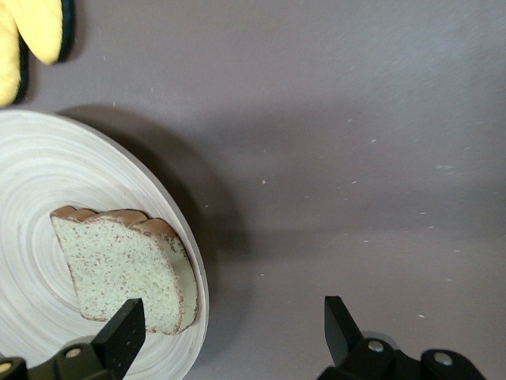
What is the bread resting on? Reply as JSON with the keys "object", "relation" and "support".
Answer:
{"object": "bread", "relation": "on", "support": "plate"}
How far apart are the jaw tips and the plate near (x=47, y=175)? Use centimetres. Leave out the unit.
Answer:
23.2
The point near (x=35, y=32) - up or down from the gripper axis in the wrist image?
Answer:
up
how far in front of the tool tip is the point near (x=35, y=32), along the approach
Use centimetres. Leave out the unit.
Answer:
11.1
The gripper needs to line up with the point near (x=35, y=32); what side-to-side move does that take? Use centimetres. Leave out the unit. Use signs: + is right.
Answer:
-17.0
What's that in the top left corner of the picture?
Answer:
Something yellow with a dark edge
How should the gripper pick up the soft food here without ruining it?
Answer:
Grip it gently by its sides with light force so it doesn't get squashed or torn.
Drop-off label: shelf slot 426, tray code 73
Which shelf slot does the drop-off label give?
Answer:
The label gives shelf slot 426.
